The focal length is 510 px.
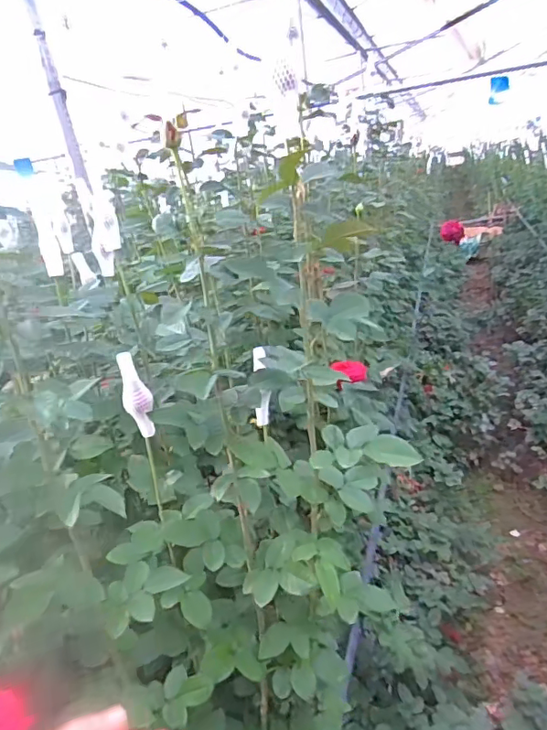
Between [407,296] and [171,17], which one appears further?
[407,296]

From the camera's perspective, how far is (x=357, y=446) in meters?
0.557

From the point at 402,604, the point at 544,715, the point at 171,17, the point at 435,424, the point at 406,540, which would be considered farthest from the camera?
the point at 435,424

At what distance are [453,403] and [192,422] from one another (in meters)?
2.169

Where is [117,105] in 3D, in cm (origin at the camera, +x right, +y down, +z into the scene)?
(-61.7, -102.6, 202.8)

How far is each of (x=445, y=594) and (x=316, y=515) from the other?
3.410ft

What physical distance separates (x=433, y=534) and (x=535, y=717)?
55.2 cm

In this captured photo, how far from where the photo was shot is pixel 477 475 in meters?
2.492

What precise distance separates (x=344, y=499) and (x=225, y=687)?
34.4cm

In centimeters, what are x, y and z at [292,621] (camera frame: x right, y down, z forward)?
(2.5, 34.3, 68.6)

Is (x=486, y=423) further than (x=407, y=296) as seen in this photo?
No

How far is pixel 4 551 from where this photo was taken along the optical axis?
1.862 ft

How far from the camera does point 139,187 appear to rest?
3.001 ft

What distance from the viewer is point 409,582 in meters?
1.470

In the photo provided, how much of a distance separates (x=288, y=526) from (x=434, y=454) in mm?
1697

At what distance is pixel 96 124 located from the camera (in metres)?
1.915

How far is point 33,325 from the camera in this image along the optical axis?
667 millimetres

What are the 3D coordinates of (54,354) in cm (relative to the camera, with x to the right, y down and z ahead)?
(-29.2, -1.4, 68.3)

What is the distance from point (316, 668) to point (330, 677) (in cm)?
2.6

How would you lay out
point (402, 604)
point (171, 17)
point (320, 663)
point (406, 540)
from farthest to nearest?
point (171, 17) → point (406, 540) → point (402, 604) → point (320, 663)

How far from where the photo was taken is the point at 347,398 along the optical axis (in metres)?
0.943

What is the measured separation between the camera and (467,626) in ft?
5.570
